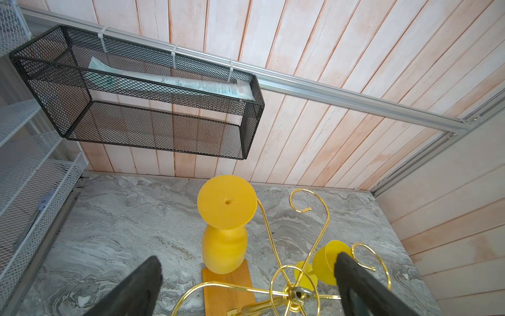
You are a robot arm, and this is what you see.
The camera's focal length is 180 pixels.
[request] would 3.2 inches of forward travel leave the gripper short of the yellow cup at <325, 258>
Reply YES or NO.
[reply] YES
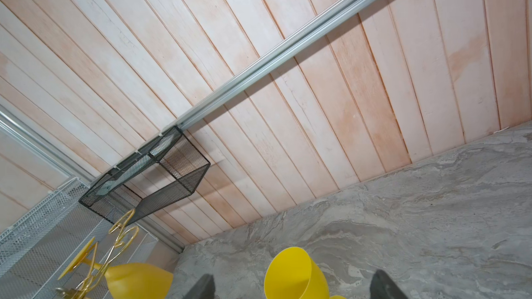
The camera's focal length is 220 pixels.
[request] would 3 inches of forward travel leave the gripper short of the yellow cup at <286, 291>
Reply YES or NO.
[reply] YES
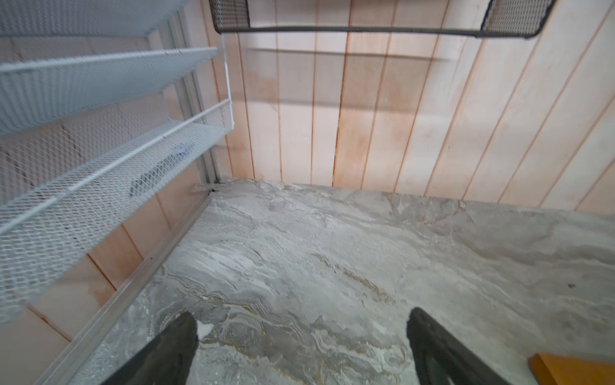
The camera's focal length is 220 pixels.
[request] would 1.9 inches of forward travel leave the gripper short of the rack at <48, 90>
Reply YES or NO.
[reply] YES
